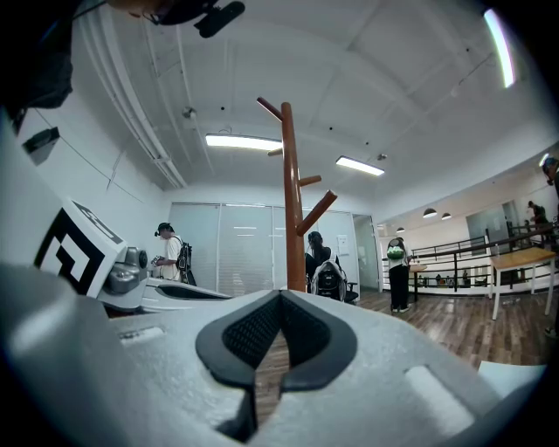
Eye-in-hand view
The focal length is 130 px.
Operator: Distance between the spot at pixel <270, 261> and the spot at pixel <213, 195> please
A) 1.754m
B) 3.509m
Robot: A) 1.754m
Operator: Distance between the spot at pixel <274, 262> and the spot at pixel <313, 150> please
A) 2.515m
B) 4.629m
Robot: A) 2.515m
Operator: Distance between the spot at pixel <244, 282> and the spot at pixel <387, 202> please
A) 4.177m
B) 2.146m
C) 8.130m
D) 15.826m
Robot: A) 4.177m
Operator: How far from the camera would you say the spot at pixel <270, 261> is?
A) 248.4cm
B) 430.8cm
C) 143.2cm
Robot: A) 248.4cm
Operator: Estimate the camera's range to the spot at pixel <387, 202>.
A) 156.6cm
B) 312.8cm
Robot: B) 312.8cm
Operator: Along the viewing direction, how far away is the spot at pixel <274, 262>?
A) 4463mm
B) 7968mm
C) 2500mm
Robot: C) 2500mm
